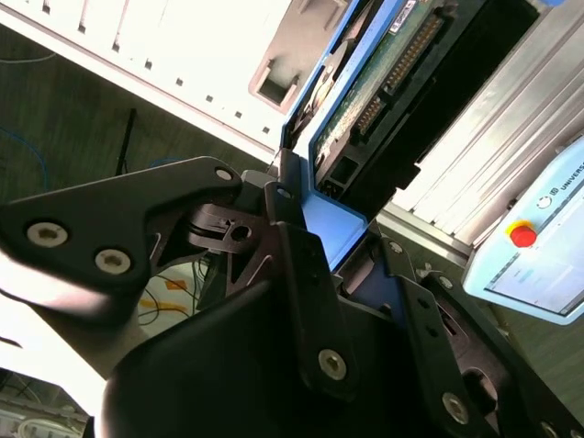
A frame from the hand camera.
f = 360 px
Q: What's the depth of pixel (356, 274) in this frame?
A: ~0.134 metres.
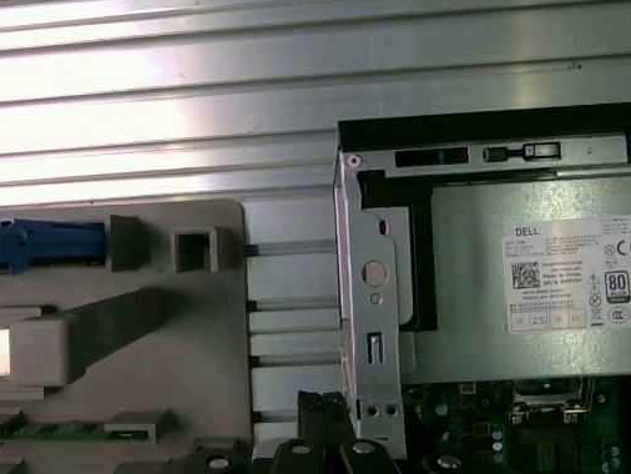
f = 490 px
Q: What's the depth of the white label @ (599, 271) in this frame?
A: ~0.192 metres.
